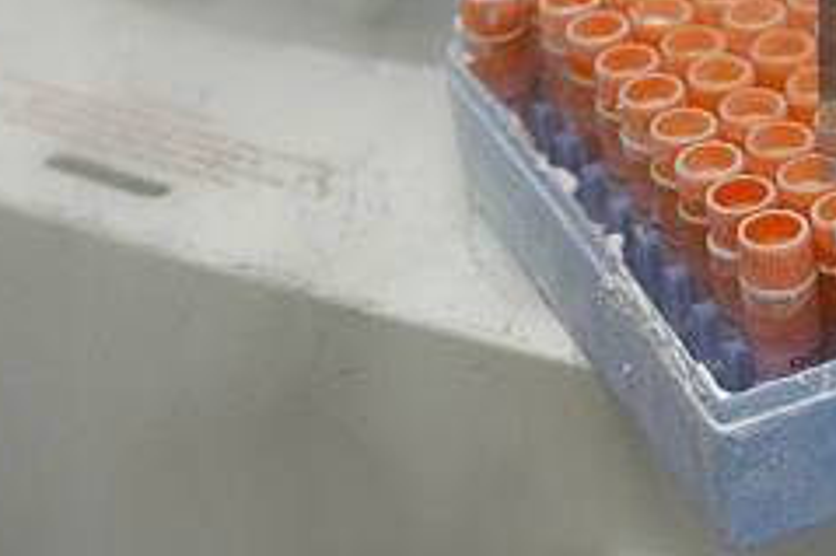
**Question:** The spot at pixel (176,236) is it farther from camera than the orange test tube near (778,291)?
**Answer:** Yes

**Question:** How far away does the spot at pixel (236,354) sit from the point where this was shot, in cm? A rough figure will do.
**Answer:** 70cm

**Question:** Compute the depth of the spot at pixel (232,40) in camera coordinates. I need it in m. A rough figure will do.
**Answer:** 0.76m

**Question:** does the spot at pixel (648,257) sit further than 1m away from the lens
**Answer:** No

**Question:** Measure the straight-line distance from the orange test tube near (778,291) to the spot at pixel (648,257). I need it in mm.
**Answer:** 46mm

